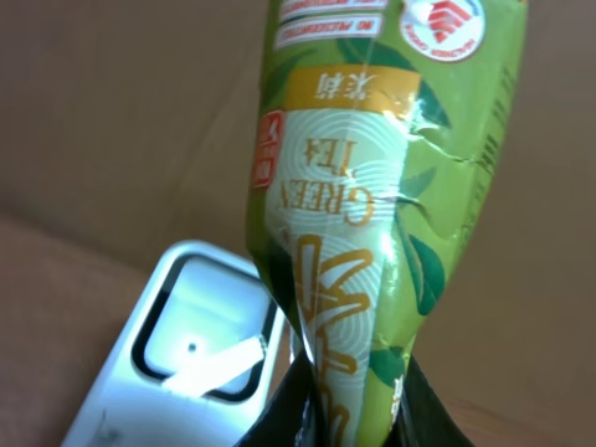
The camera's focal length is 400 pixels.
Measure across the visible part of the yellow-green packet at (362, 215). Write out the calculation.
Actual size ≈ 4.5 cm
Opposite edges: (249, 204), (473, 227)
Apparent size = √((473 − 249)² + (227 − 204)²) = 225 px
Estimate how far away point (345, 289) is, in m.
0.07
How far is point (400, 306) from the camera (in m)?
0.07
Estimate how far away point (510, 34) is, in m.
0.08
